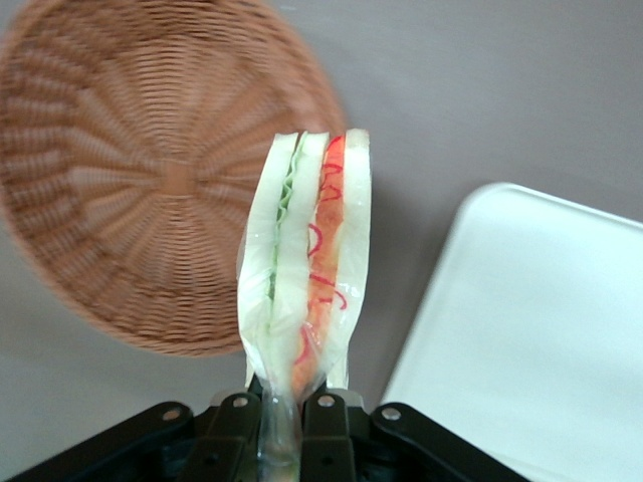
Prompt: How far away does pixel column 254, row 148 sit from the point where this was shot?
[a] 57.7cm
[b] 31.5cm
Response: [b] 31.5cm

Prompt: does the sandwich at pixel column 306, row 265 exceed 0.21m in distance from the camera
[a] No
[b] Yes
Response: [a] No

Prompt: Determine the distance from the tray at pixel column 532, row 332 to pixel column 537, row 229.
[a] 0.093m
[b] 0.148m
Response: [a] 0.093m

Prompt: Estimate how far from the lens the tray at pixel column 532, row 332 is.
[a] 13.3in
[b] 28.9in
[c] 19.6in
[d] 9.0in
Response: [a] 13.3in

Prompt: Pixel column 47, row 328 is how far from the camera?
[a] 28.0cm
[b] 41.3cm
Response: [b] 41.3cm

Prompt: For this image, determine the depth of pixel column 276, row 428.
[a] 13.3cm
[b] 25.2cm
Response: [a] 13.3cm

